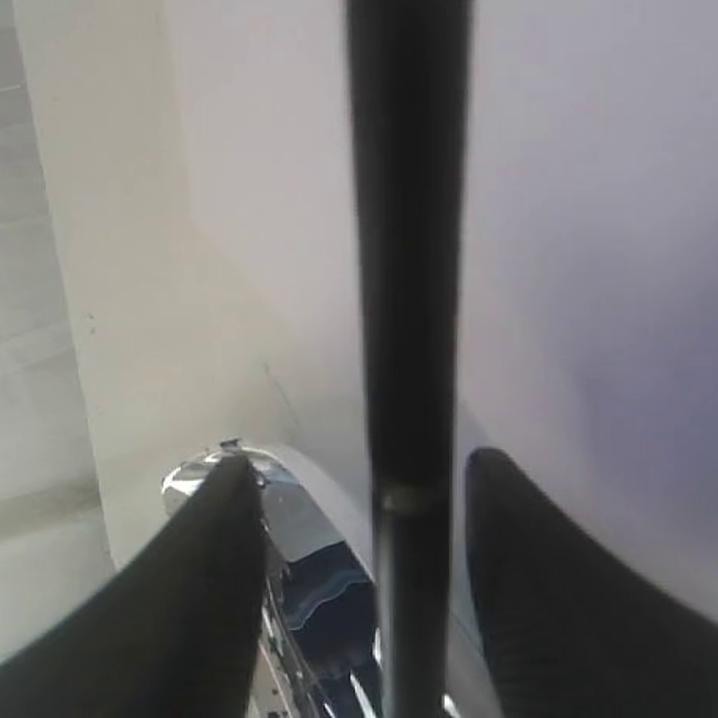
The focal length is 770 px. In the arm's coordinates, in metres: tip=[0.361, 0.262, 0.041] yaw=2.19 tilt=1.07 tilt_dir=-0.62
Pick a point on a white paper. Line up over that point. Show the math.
White paper: pixel (630, 200)
Spot straight below the gripper: (546, 436)
Offset right in the image ≈ 0.003 m
Offset up in the image ≈ 0.049 m
Image right, in the arm's axes = (cos(yaw), sin(yaw)) = (cos(2.19), sin(2.19)) = (-0.580, 0.814)
Image up, in the arm's axes = (-sin(yaw), cos(yaw)) = (-0.814, -0.580)
Move = offset right × image right + offset up × image up = 0.003 × (-0.580, 0.814) + 0.049 × (-0.814, -0.580) = (-0.042, -0.026) m
Target = tip + move = (0.361, 0.262) + (-0.042, -0.026) = (0.319, 0.236) m
Distance to move = √((-0.042)² + (-0.026)²) = 0.049 m
Lined up to begin with (within 0.02 m)? 0.049 ≥ 0.02, so no
